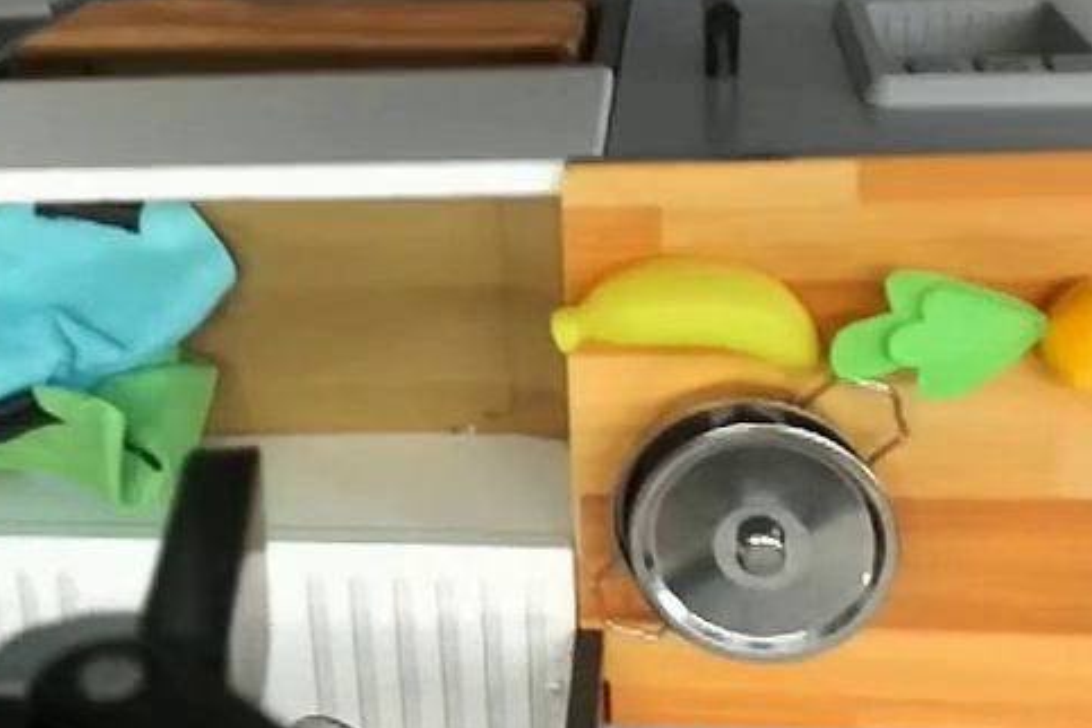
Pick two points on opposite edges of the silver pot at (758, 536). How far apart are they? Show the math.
Physical size ≈ 10.5 cm
Edges: (616, 522), (894, 522)
Size in the image = 894 − 616 = 278 px
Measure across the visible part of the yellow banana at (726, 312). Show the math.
Physical size ≈ 8.5 cm
Edges: (581, 301), (813, 319)
Size in the image = √((813 − 581)² + (319 − 301)²) = 233 px
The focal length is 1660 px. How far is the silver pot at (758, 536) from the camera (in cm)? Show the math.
Depth = focal length × physical size ÷ size in the image = 1660 × 10.5 ÷ 278 = 62.7 cm
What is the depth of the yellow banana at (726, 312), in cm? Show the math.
Depth = focal length × physical size ÷ size in the image = 1660 × 8.5 ÷ 233 = 60.6 cm
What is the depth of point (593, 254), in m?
0.63
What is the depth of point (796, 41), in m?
0.81
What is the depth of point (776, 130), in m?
0.65
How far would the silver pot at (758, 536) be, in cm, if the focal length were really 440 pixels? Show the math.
Depth = focal length × physical size ÷ size in the image = 440 × 10.5 ÷ 278 = 16.6 cm
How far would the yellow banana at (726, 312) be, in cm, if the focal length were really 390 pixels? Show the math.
Depth = focal length × physical size ÷ size in the image = 390 × 8.5 ÷ 233 = 14.2 cm
